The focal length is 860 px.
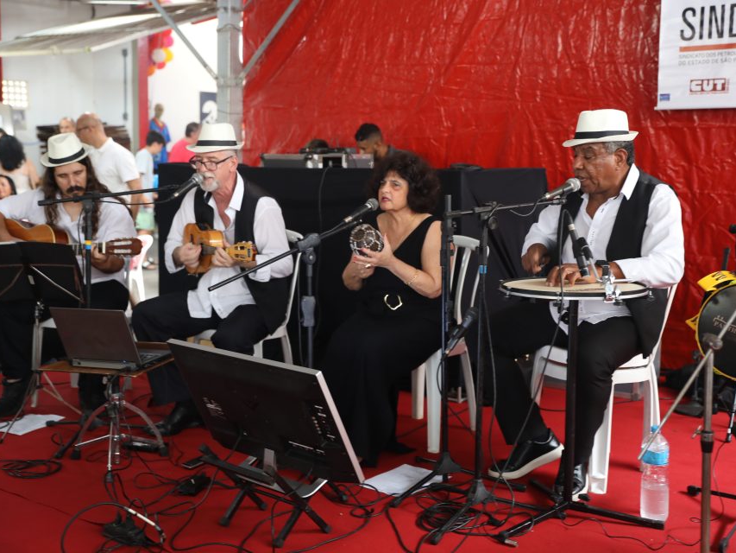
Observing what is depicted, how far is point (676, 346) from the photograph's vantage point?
5070 millimetres

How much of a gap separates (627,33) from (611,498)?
118 inches

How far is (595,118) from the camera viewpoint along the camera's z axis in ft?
10.9

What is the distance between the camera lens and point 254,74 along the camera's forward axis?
7.20 meters

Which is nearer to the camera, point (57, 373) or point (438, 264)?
point (438, 264)

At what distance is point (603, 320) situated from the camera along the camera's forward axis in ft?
11.1

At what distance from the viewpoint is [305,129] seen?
6.95 meters

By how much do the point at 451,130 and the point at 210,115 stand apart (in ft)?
31.5

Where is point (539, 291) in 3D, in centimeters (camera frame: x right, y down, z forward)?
(56, 5, 277)

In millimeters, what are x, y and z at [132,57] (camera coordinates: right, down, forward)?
(-3947, -3666, 14439)

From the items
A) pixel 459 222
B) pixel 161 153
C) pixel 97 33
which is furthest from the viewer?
pixel 161 153

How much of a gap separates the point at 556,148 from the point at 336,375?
2503 millimetres

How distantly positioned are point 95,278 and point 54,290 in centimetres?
22

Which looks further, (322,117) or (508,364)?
(322,117)

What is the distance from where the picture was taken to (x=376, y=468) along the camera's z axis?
144 inches

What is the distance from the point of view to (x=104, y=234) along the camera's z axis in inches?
175

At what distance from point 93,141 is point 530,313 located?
446 cm

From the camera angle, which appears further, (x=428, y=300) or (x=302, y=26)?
(x=302, y=26)

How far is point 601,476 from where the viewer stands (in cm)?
333

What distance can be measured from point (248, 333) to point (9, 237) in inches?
63.7

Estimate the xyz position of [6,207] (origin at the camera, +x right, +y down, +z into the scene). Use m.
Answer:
(-1.95, -0.37, 4.67)

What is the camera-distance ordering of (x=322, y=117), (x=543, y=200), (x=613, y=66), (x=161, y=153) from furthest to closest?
(x=161, y=153) > (x=322, y=117) > (x=613, y=66) > (x=543, y=200)

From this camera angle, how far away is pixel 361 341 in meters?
3.68
